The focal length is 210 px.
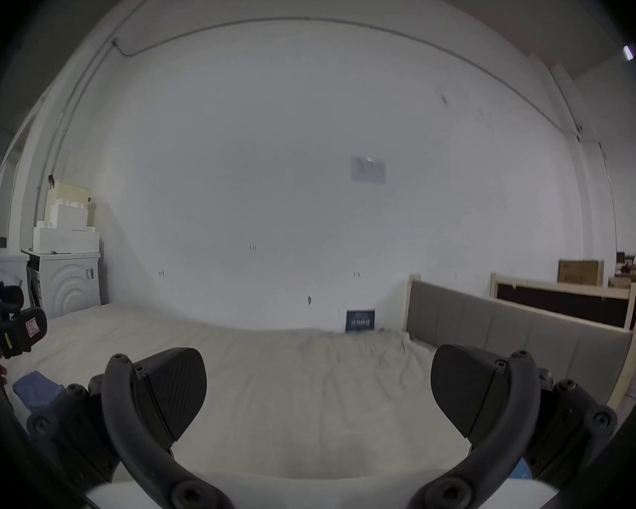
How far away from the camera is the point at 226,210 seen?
3.757ft

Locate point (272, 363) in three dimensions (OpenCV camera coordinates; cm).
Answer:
(-18.1, 42.9, 74.2)

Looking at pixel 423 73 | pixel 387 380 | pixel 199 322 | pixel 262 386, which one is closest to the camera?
pixel 262 386

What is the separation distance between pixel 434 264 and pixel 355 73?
1516 mm

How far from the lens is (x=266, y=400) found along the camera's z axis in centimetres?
51.5

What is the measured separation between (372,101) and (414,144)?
1.403 ft

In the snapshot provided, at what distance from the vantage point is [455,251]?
48.94 inches

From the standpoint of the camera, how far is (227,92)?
3.641ft

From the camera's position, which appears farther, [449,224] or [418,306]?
[449,224]

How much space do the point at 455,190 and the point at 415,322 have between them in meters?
0.972

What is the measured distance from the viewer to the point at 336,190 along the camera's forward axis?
118.5 centimetres

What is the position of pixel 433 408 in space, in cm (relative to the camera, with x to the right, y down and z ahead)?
(32.9, 45.0, 43.7)

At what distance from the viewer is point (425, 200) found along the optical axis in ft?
4.012

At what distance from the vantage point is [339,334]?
1.097 m

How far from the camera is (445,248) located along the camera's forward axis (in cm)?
123.7

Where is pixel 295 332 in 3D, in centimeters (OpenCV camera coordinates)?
(-12.3, 43.5, 111.3)

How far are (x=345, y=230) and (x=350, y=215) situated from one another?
0.094 m

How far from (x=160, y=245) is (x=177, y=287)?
0.301 metres

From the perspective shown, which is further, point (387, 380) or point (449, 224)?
point (449, 224)

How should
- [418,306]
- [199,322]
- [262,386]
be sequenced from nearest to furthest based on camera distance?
[262,386] < [418,306] < [199,322]

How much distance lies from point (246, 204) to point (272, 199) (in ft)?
0.512

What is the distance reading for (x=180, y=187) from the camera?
1.119 metres
